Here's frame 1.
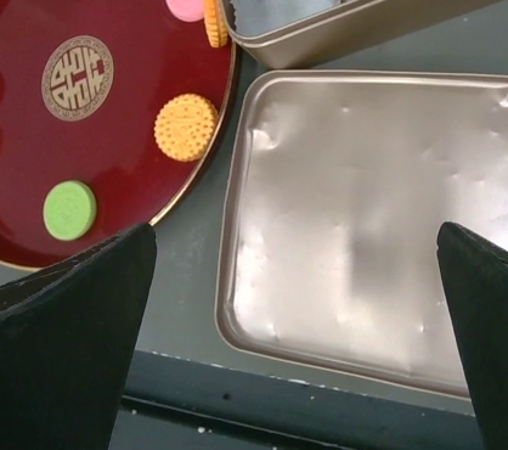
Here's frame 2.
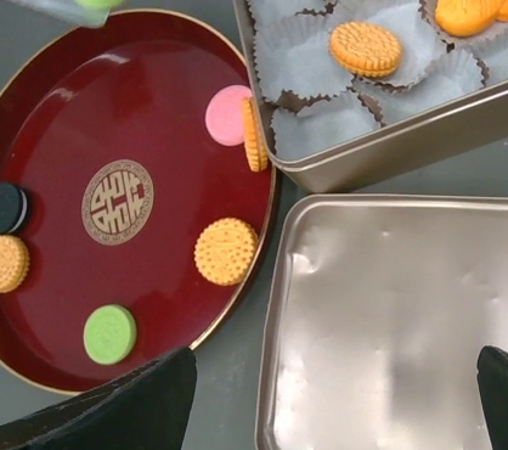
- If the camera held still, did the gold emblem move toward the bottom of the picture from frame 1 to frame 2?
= yes
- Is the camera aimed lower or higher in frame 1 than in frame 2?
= lower
